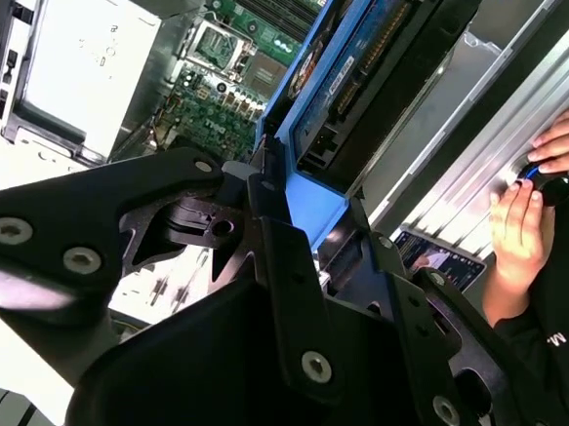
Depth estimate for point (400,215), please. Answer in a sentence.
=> The camera is 35.2 centimeters from point (400,215).
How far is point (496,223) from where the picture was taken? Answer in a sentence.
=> The camera is 53.4 centimeters from point (496,223).
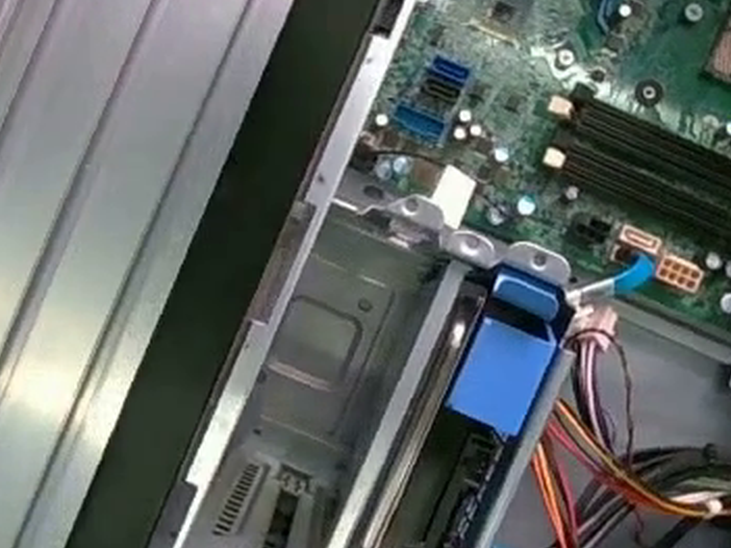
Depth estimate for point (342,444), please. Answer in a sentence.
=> The camera is 37.3 centimeters from point (342,444).
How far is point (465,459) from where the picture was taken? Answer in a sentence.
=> The camera is 22.2 centimeters from point (465,459).
